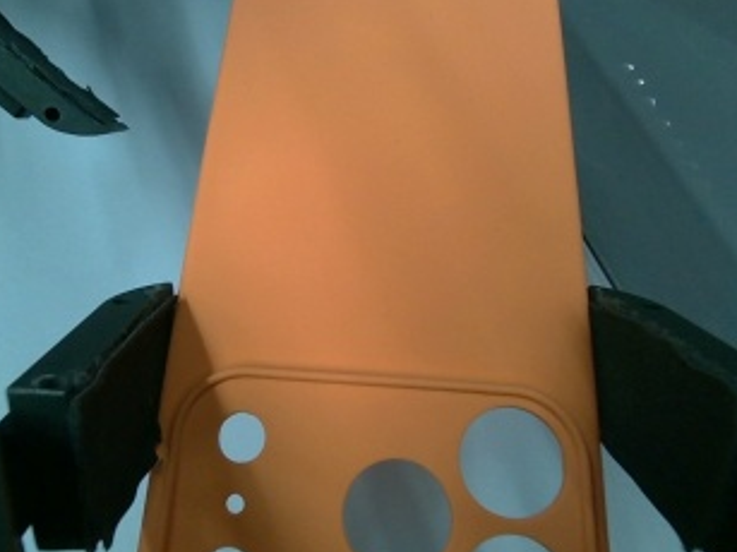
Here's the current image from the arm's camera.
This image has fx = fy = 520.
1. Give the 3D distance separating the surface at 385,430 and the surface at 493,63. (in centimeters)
It's about 7.1 centimeters.
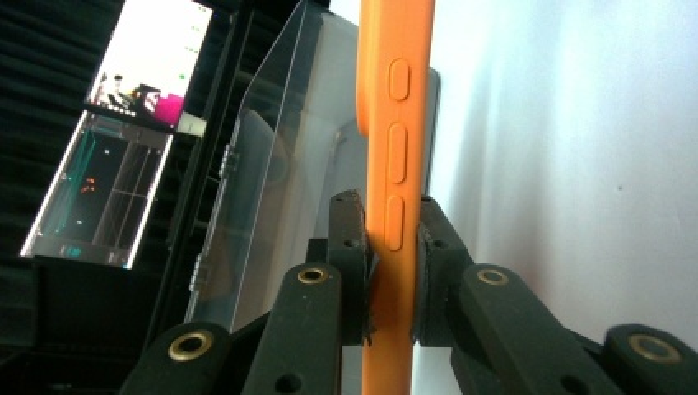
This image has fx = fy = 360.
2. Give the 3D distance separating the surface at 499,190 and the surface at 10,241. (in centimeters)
It's about 183.2 centimeters.
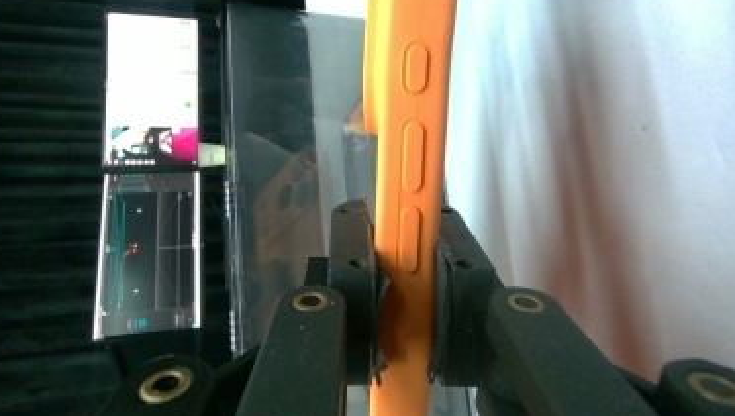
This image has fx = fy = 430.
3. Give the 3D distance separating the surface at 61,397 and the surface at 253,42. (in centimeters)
It's about 191.2 centimeters.
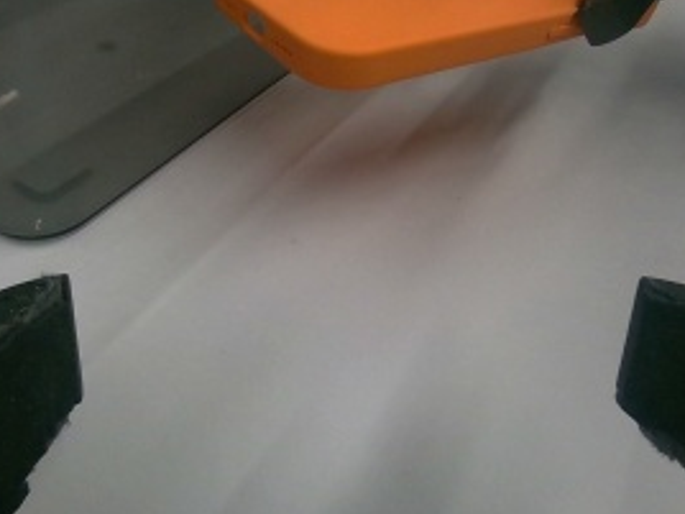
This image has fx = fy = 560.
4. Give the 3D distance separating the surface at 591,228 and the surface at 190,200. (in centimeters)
It's about 16.0 centimeters.
